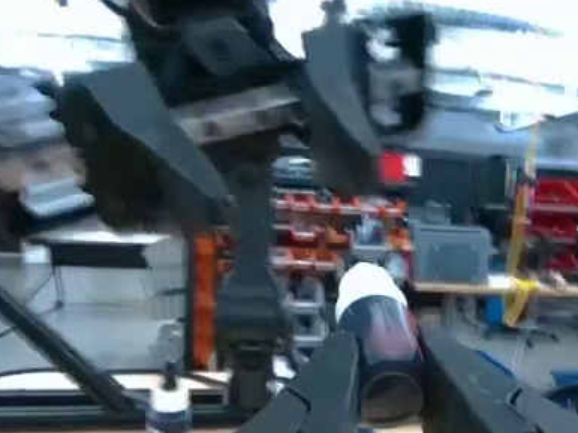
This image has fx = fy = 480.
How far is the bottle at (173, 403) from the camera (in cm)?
36.9
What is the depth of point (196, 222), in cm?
14.8
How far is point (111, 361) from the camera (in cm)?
272.7
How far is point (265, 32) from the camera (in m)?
0.206
